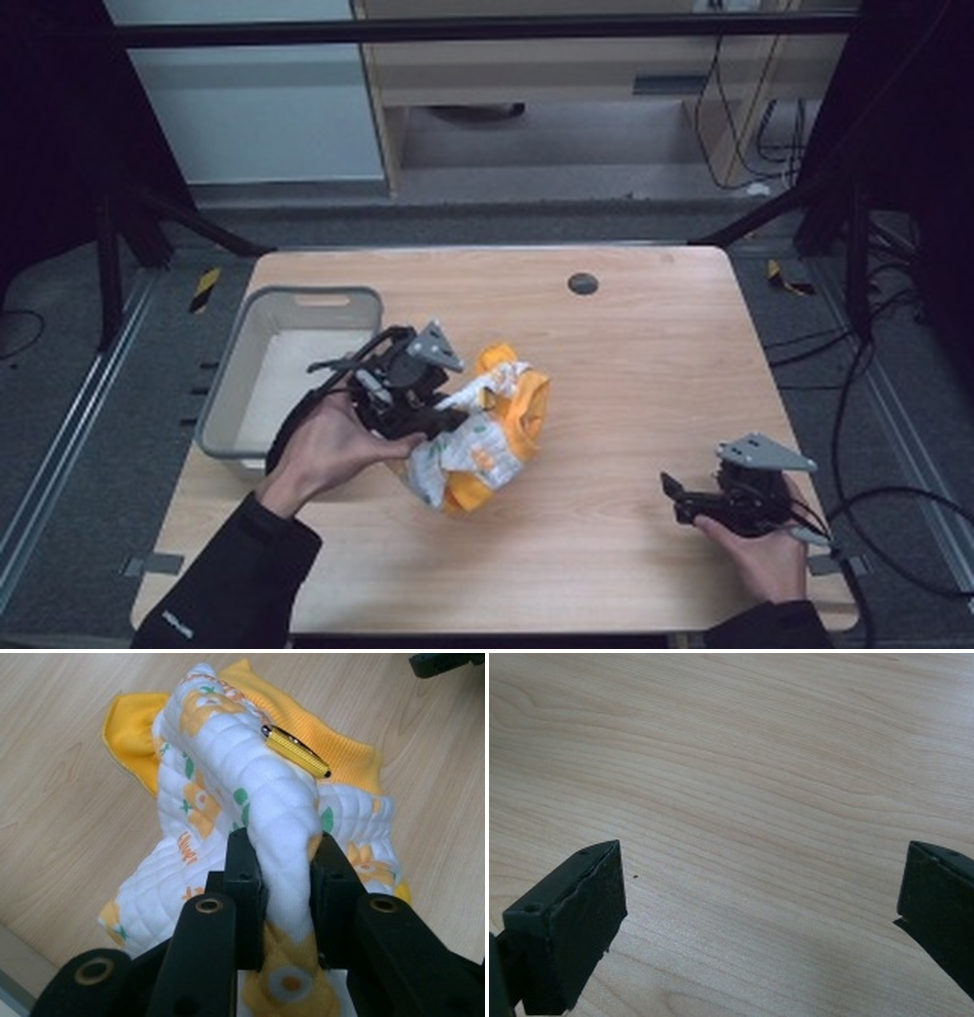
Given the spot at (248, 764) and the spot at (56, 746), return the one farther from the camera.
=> spot at (56, 746)
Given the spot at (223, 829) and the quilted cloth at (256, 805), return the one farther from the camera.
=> spot at (223, 829)
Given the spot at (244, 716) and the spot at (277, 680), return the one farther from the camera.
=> spot at (277, 680)
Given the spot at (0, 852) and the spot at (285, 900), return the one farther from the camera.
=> spot at (0, 852)
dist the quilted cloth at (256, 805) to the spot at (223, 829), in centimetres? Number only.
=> 3.5
